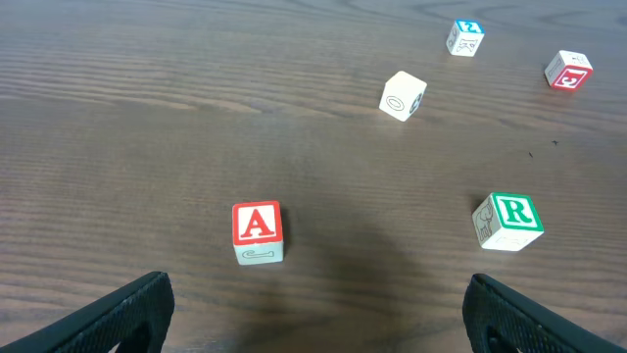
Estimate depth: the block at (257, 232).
Around 19.2 centimeters.
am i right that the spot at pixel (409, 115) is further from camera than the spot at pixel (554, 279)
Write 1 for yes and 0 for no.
1
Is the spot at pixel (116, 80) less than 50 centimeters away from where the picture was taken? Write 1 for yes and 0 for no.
1
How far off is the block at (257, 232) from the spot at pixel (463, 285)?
Around 14.3 centimeters.
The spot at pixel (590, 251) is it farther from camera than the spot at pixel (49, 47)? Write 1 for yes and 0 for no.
0
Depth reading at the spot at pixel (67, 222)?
Around 22.0 centimeters.
